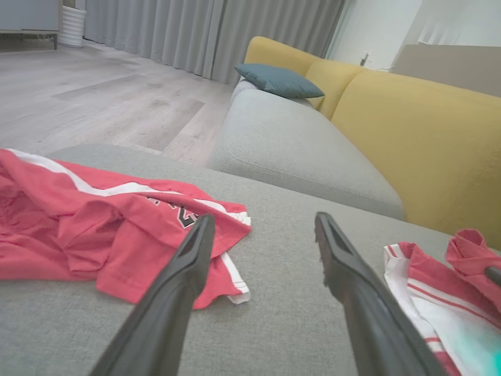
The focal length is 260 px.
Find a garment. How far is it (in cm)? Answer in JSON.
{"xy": [73, 222], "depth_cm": 20.0}
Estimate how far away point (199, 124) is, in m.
1.732
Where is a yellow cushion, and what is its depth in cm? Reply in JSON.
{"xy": [477, 158], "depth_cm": 60.0}
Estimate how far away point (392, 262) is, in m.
0.303
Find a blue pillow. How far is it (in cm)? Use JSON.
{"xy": [275, 80], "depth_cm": 159.0}
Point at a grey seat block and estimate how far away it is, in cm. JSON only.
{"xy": [282, 148], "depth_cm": 69.7}
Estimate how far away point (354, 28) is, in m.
2.480
